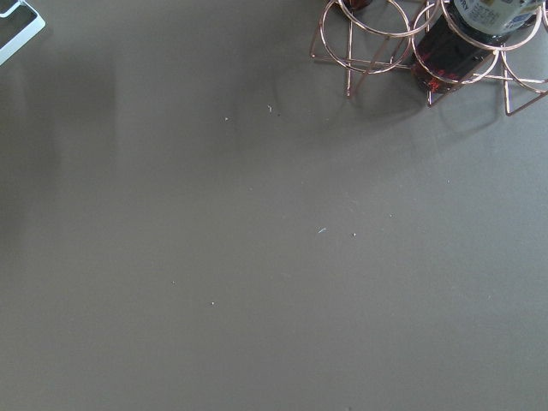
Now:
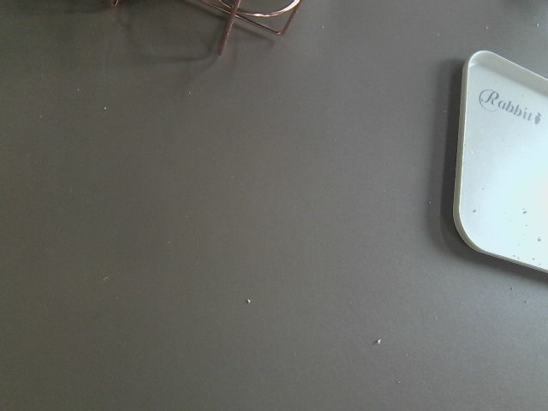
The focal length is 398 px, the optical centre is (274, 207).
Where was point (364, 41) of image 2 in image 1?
out of view
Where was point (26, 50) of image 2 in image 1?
[390, 156]
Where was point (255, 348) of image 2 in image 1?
out of view
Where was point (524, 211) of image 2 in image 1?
out of view
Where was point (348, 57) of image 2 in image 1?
out of view
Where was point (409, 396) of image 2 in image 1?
out of view
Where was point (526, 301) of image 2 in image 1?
out of view
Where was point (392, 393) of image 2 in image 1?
out of view
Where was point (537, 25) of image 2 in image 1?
out of view
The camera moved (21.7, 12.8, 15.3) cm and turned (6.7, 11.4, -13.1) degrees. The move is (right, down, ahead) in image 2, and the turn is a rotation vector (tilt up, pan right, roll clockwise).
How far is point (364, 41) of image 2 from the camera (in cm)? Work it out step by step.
In image 1: out of view, so can't triangulate
Depth by eye ≈ 38.7 cm
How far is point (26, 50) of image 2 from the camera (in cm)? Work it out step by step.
In image 1: (390, 156)
Lens distortion: small
Corrected for the turn = (390, 156) rotated by (-6.7, -11.4, 13.1) degrees = (311, 221)
Parallax in x = 311 - 26 = 285 px
Pixels from centre = 311 - 274 = 37 px
Depth = (focal length × move right - pixels from centre × move ahead) / parallax = (398 × 21.7 - 37 × 15.3) / 285 = (8636.6 - 566.1) / 285 = 8070.5 / 285 = 28.3 cm
